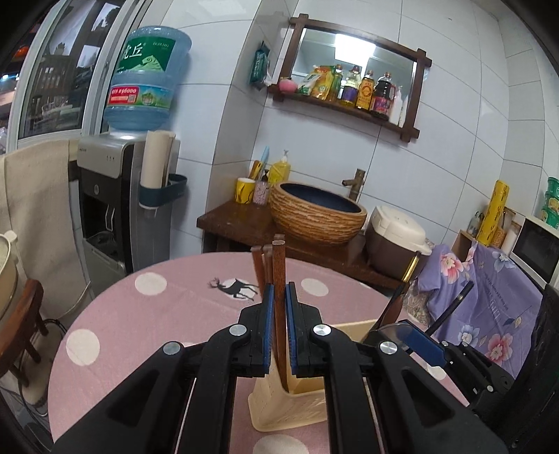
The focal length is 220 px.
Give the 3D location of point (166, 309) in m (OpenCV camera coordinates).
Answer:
(-0.205, 0.135, 0.330)

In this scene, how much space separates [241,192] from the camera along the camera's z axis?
94.1cm

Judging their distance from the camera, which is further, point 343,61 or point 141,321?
point 343,61

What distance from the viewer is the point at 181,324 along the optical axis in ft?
1.024

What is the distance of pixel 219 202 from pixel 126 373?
2.452 ft

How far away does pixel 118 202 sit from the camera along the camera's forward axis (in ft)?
1.661

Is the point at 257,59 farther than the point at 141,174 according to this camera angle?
Yes

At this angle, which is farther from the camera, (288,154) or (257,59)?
(288,154)

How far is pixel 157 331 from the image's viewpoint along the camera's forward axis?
281 millimetres

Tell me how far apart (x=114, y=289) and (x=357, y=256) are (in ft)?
2.399

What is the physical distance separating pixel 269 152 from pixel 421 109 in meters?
0.847

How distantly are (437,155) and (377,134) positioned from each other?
360mm

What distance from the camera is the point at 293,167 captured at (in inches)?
40.81

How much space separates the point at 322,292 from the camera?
1.643ft

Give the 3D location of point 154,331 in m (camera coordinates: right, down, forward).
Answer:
(-0.204, 0.159, 0.279)

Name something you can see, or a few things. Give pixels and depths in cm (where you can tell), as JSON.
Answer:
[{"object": "water dispenser", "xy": [115, 195]}, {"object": "brown wooden chopstick", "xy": [279, 265], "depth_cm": 11.9}, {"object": "floral cloth", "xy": [489, 300]}, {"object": "cream utensil holder", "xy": [297, 408], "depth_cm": 14.2}]

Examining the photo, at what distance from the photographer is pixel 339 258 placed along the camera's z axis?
68.6 centimetres

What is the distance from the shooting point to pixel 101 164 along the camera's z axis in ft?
1.507
